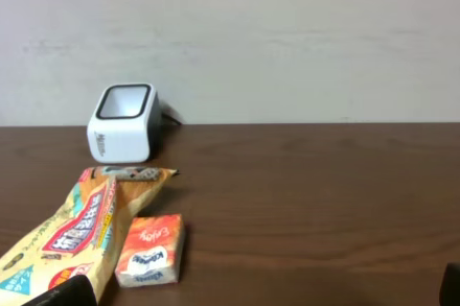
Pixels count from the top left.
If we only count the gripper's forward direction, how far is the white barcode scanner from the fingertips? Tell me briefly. Roughly 387 mm.
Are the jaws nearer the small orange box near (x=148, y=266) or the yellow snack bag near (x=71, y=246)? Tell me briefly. Looks like the small orange box.
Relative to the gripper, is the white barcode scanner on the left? yes
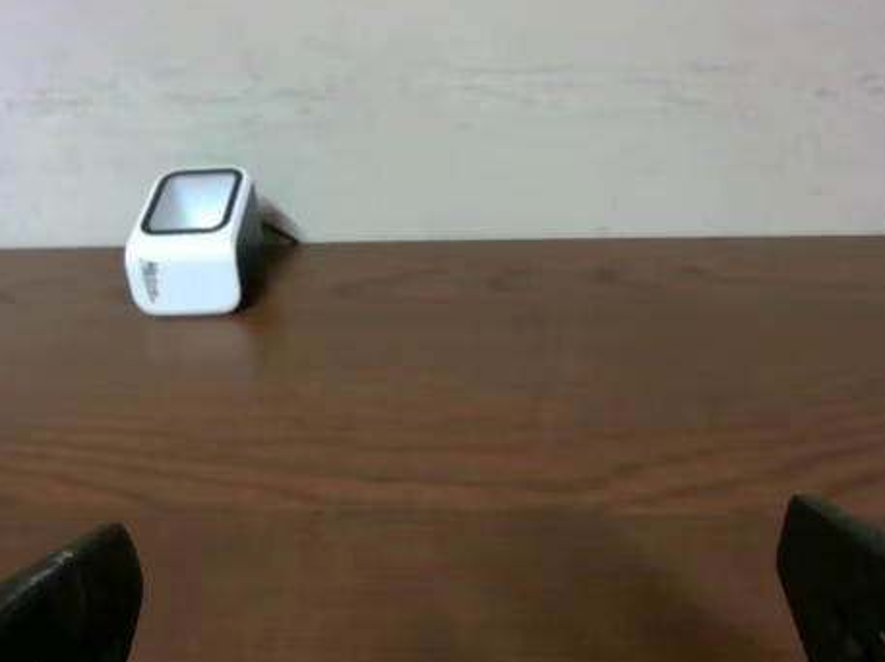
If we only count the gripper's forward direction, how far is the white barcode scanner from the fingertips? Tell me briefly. Roughly 396 mm.
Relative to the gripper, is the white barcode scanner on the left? yes
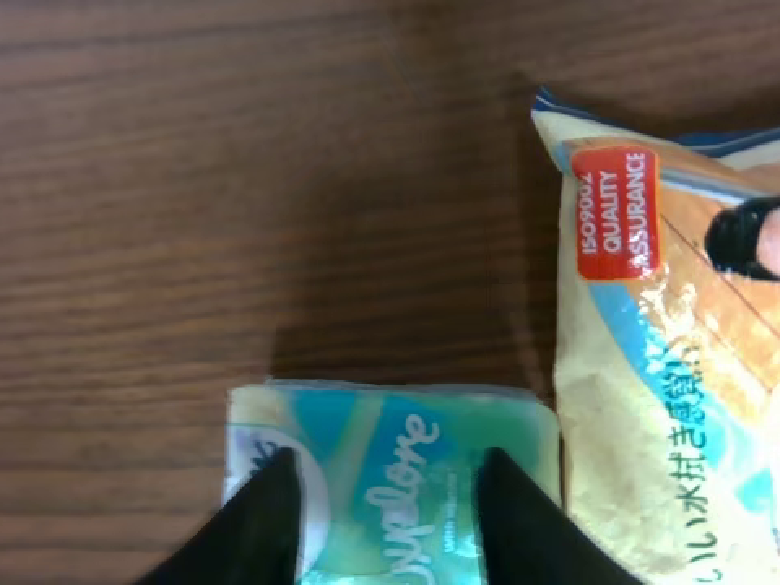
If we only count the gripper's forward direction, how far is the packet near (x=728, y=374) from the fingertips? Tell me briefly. Roughly 18 mm.
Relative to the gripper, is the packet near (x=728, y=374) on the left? no
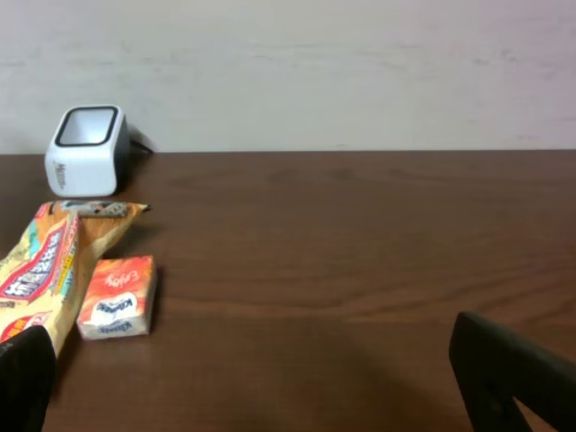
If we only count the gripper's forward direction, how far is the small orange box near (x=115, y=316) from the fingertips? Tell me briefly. Roughly 158 mm.
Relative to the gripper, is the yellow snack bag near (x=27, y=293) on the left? yes
